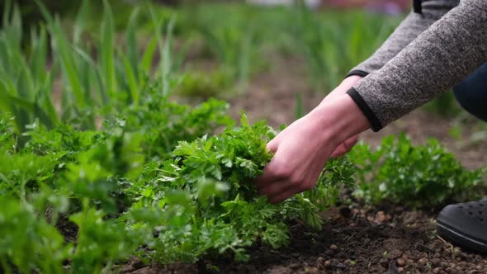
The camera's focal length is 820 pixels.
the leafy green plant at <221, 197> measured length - 0.33 meters
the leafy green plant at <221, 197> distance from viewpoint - 1.24 meters
